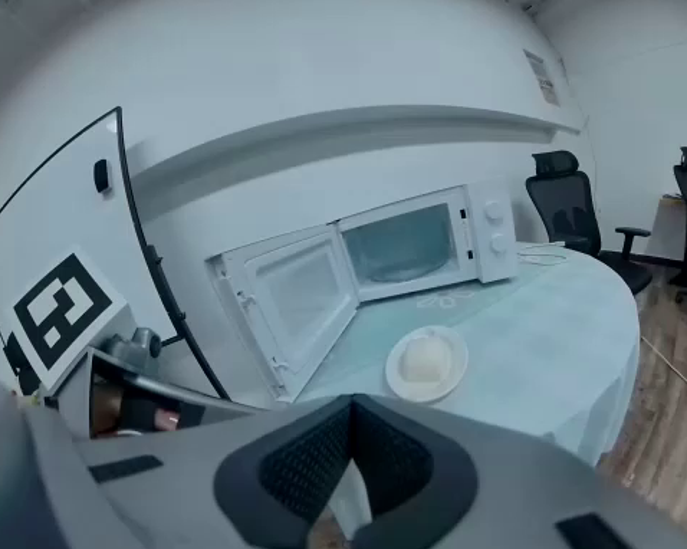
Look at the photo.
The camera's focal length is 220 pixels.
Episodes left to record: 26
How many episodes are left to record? There are 26 episodes left to record.
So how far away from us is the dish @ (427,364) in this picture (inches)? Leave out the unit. 10.9
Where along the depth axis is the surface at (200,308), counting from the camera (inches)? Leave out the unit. 35.5
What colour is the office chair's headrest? black
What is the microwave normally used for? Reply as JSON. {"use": "heating food"}
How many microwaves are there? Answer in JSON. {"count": 1}
